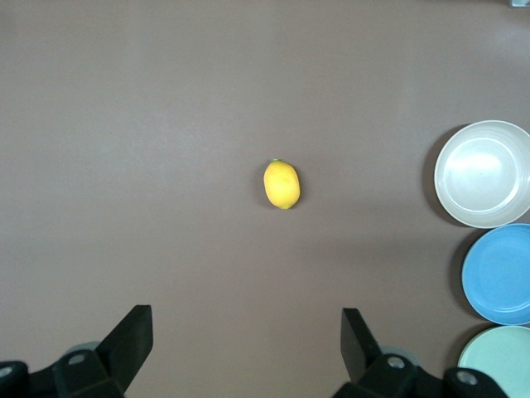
### What are the coordinates, in centimetres, of the lemon in a camera-centered frame with axes x right, y down, z forward?
(2.6, -3.3, 56.0)

